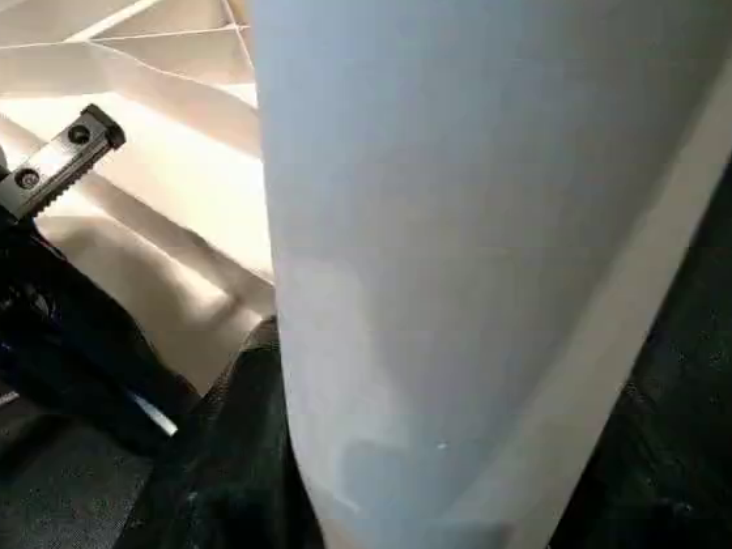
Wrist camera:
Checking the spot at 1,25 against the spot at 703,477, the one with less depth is the spot at 703,477.
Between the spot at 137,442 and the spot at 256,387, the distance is 5 in.
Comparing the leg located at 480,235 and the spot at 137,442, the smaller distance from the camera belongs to the leg located at 480,235.
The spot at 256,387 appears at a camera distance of 3 in.
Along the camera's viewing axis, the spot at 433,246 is 2 in out.
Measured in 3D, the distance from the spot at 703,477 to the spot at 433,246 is 2 in.
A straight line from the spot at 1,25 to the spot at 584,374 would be 18 in long.
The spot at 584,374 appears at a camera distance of 2 in.
